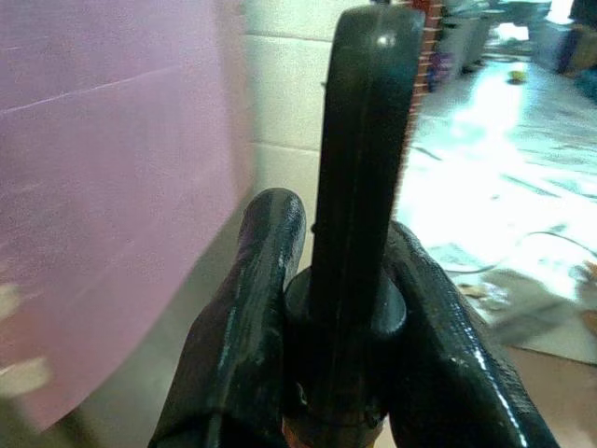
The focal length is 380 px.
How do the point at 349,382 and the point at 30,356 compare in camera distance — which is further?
the point at 30,356

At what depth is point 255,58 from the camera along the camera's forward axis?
2.619 ft

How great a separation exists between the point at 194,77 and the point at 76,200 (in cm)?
25.3

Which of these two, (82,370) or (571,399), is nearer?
(82,370)

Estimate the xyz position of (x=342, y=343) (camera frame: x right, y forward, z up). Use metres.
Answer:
(0.007, 0.061, -0.019)

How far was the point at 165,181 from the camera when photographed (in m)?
0.47

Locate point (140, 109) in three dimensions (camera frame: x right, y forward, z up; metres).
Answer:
(-0.171, 0.407, 0.121)

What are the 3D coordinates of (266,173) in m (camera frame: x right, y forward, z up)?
(-0.084, 0.948, 0.123)

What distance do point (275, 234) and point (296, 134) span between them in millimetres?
816

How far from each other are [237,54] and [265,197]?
2.032ft

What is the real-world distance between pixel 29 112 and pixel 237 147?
428 mm

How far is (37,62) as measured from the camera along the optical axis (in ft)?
0.93

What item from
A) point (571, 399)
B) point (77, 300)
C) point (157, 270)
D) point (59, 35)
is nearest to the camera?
point (59, 35)

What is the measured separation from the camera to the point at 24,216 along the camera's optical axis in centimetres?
29.1

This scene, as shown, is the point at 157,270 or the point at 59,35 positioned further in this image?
the point at 157,270

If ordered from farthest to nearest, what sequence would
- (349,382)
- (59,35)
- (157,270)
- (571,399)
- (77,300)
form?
(571,399), (157,270), (77,300), (59,35), (349,382)

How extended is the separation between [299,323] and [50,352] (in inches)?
14.57

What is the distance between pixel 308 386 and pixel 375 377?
0.039ft

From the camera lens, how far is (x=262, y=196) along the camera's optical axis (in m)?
0.10

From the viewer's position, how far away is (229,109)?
0.64 meters

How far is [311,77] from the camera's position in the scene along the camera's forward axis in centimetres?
78.6

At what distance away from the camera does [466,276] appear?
1273mm

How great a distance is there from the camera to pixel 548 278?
128.0 cm
